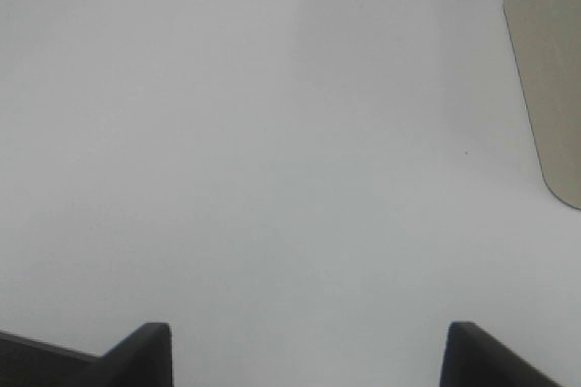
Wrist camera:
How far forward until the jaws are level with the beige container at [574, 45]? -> I'd say 32.3 centimeters.
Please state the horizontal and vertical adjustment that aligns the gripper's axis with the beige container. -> I'd say 21.6 centimeters to the right and 6.1 centimeters up.
